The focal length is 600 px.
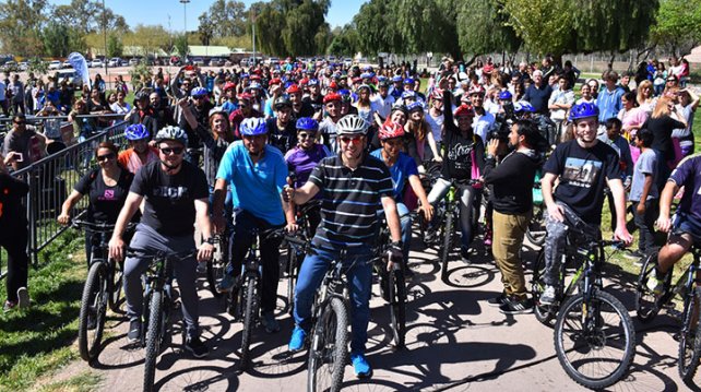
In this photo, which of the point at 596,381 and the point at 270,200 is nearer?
the point at 596,381

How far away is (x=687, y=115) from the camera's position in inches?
361

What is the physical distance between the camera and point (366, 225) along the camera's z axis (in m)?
4.58

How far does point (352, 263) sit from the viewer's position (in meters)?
4.52

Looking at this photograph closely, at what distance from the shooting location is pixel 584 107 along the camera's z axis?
511 centimetres

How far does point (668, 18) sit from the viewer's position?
160 ft

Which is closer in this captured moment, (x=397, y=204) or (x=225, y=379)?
(x=225, y=379)

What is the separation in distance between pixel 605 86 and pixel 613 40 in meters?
20.8

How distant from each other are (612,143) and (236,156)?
5314 millimetres

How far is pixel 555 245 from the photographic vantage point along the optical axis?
211 inches

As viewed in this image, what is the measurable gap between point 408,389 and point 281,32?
2694 inches

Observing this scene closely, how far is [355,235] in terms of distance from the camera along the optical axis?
4582mm

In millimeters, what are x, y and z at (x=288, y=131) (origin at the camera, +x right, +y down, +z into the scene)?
(-804, -839, 7773)

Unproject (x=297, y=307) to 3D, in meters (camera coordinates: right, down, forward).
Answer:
(-0.43, 0.91, 4.85)

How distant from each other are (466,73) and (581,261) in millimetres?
16731

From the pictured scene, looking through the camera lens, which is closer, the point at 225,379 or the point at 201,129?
the point at 225,379

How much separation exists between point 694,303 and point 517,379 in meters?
1.50

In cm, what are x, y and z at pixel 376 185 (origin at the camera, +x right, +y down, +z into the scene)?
(19, -8, 452)

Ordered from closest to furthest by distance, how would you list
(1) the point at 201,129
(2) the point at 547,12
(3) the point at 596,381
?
(3) the point at 596,381, (1) the point at 201,129, (2) the point at 547,12

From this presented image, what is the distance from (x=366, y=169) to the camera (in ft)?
14.9

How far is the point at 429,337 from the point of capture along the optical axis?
5.49 meters

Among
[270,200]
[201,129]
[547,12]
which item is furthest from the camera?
[547,12]

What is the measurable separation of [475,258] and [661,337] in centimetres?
261
